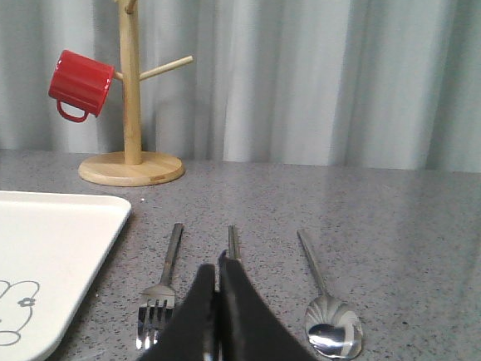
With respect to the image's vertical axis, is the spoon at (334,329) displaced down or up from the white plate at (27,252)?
down

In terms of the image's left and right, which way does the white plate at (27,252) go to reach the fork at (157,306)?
right

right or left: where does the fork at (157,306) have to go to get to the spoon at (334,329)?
right

